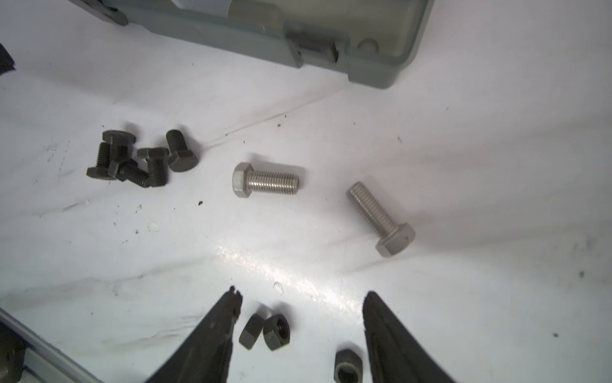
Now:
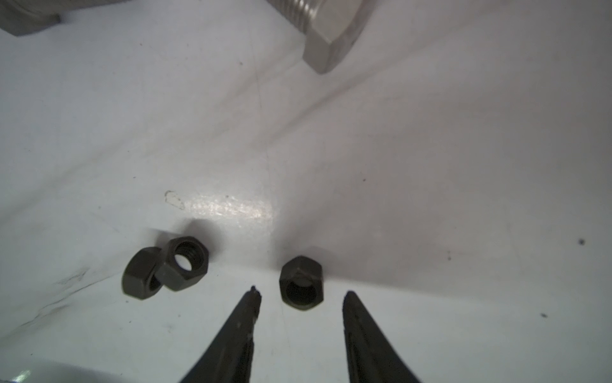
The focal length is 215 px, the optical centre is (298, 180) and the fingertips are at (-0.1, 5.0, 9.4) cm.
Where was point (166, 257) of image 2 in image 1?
[273, 326]
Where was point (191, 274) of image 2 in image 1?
[283, 342]
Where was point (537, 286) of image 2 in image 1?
out of view
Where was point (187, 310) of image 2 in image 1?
[264, 366]
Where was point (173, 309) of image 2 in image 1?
[256, 362]
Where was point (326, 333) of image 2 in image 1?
out of view
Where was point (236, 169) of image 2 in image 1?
[322, 282]
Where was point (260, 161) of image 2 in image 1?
[337, 282]
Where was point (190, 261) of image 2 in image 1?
[279, 332]
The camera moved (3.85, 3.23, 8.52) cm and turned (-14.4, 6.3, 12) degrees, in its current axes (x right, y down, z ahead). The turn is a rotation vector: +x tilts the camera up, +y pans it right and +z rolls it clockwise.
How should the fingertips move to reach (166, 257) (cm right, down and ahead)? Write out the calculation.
In image 1: (273, 326)
Lens distortion: small
Without the rotation = (273, 326) rotated by (14.4, -6.3, -12) degrees = (276, 263)
Disparity in x = 276 - 166 = 110 px
Pixels from centre = 276 - 298 = -22 px
Depth = (focal length × move right - pixels from centre × move ahead) / disparity = (215 × 3.85 - (-22) × 8.52) / 110 = (827.75 - (-187.44)) / 110 = 1015.19 / 110 = 9.2 cm
Right of the camera ≈ -5.7 cm
Down from the camera ≈ 3.1 cm
From the fingertips = (right, down, depth) - fingertips = (-5.7, 3.1, 9.2) - (-0.1, 5.0, 9.4) = (-5.6, -1.9, -0.2) cm
If I closed now, would that point be between the fingertips? no
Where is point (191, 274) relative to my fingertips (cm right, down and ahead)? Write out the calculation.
In image 1: (283, 342)
Lens distortion: small
Without the rotation = (283, 342) rotated by (14.4, -6.3, -12) degrees = (287, 272)
Disparity in x = 287 - 191 = 96 px
Pixels from centre = 287 - 298 = -11 px
Depth = (focal length × move right - pixels from centre × move ahead) / disparity = (215 × 3.85 - (-11) × 8.52) / 96 = (827.75 - (-93.72)) / 96 = 921.47 / 96 = 9.6 cm
Right of the camera ≈ -4.8 cm
Down from the camera ≈ 3.9 cm
From the fingertips = (right, down, depth) - fingertips = (-4.8, 3.9, 9.6) - (-0.1, 5.0, 9.4) = (-4.7, -1.1, 0.2) cm
If I closed now, would that point be between the fingertips? maybe
